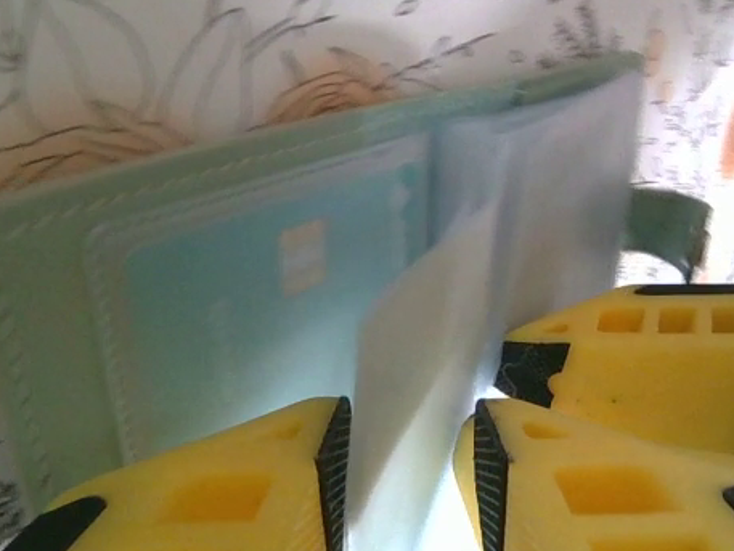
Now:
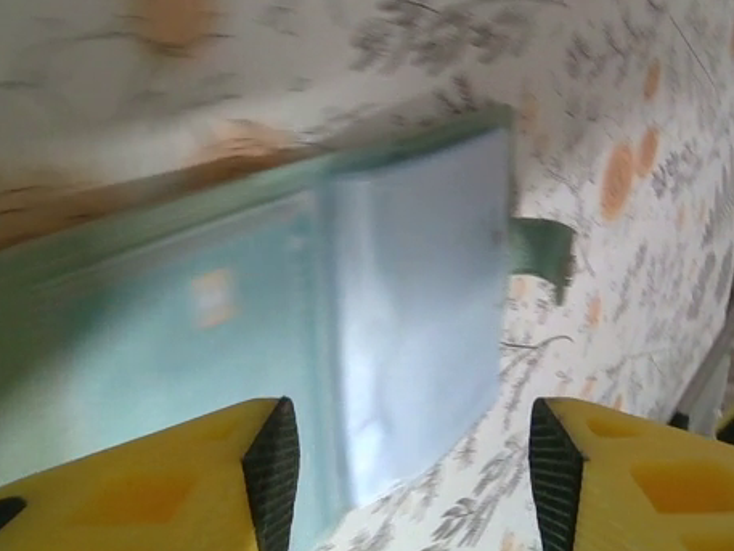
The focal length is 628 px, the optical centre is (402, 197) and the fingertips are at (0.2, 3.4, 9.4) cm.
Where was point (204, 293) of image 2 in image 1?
[293, 250]
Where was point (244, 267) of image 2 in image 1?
[340, 223]
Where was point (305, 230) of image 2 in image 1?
[410, 184]
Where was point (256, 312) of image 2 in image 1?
[350, 277]
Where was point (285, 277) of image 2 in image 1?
[384, 237]
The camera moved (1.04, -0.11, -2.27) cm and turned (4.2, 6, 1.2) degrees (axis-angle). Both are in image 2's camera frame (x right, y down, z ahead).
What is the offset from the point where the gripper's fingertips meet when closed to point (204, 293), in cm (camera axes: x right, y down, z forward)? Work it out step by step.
Match in image 1: (293, 250)
Lens distortion: small
Corrected for the turn = (293, 250) rotated by (-4.2, -6, -1.2) degrees = (224, 302)
Shift in x = 224 - 204 = 20 px
Pixels from centre = 224 - 402 = -178 px
Depth = (focal length * move right - pixels from centre * move ahead) / shift = (628 * 1.04 - (-178) * (-2.27)) / 20 = (653.12 - 404.06) / 20 = 249.06 / 20 = 12.5 cm
Right of the camera = (x - centre x) * depth / focal length = (204 - 402) * 12.5 / 628 = -3.9 cm
Down from the camera = (y - centre y) * depth / focal length = (293 - 197) * 12.5 / 628 = 1.9 cm
From the fingertips = (right, down, depth) - fingertips = (-3.9, 1.9, 12.5) - (0.2, 3.4, 9.4) = (-4.1, -1.5, 3.1) cm
Between the fingers? no
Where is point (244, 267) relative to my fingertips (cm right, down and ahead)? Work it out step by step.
Match in image 1: (340, 223)
Lens distortion: small
Corrected for the turn = (340, 223) rotated by (-4.2, -6, -1.2) degrees = (273, 272)
Shift in x = 273 - 244 = 29 px
Pixels from centre = 273 - 402 = -129 px
Depth = (focal length * move right - pixels from centre * move ahead) / shift = (628 * 1.04 - (-129) * (-2.27)) / 29 = (653.12 - 292.83) / 29 = 360.29 / 29 = 12.4 cm
Right of the camera = (x - centre x) * depth / focal length = (244 - 402) * 12.4 / 628 = -3.1 cm
Down from the camera = (y - centre y) * depth / focal length = (267 - 197) * 12.4 / 628 = 1.4 cm
From the fingertips = (right, down, depth) - fingertips = (-3.1, 1.4, 12.4) - (0.2, 3.4, 9.4) = (-3.3, -2.0, 3.0) cm
Between the fingers? no
